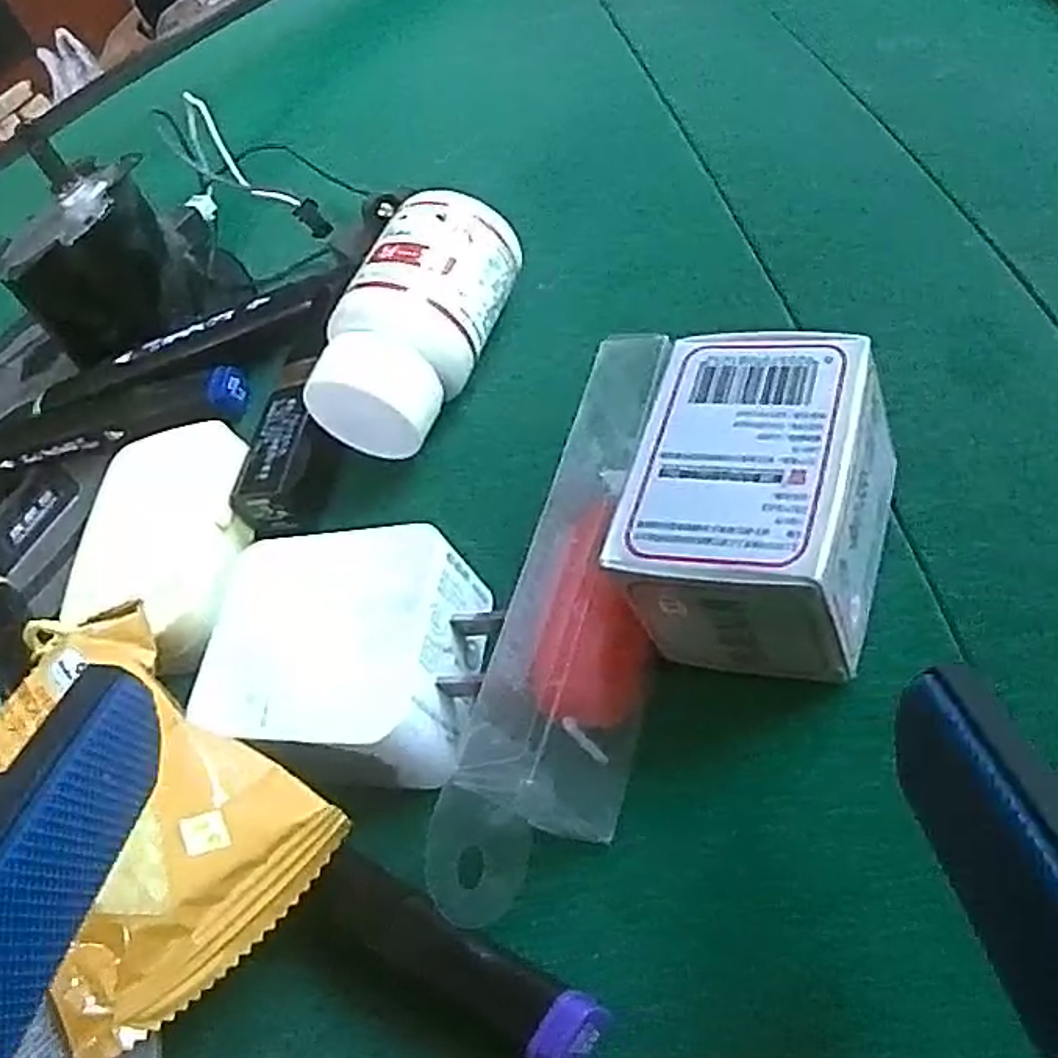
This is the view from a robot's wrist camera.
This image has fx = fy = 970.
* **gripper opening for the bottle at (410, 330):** 34 millimeters
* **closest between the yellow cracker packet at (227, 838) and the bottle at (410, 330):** the yellow cracker packet
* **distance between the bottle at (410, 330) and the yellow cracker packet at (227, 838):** 115 millimeters
